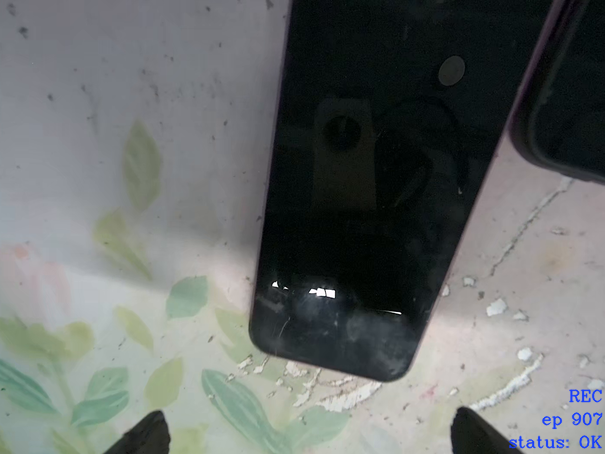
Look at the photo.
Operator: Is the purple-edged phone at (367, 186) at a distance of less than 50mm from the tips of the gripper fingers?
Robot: No
